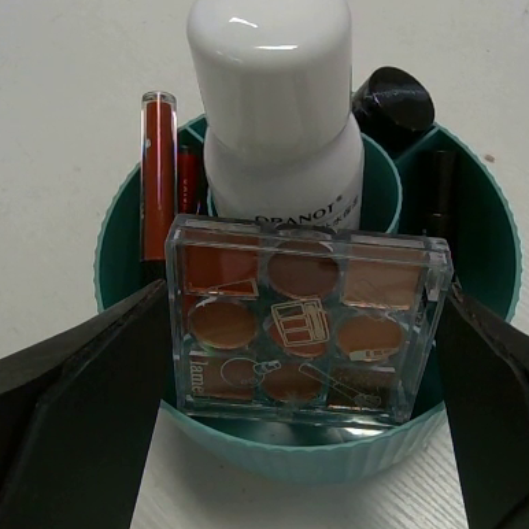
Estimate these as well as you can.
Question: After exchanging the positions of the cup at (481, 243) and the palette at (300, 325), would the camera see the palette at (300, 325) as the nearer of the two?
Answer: no

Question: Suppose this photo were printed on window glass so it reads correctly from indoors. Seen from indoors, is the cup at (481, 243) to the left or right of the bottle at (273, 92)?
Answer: right

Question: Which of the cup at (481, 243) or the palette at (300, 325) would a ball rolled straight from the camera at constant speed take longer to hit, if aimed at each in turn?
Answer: the cup

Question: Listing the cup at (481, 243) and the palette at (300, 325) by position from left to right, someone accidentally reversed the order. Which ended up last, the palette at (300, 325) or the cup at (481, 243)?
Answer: the palette

